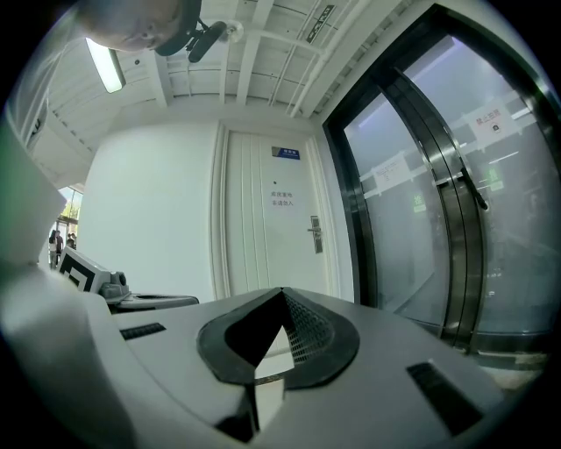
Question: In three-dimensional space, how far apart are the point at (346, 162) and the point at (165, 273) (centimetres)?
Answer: 190.7 centimetres.

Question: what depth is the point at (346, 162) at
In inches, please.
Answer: 51.6 inches.

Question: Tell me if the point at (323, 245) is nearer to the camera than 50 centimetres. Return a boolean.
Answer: False

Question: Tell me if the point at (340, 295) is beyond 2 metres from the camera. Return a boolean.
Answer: False

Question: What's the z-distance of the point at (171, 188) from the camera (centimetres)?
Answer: 76.3 centimetres.

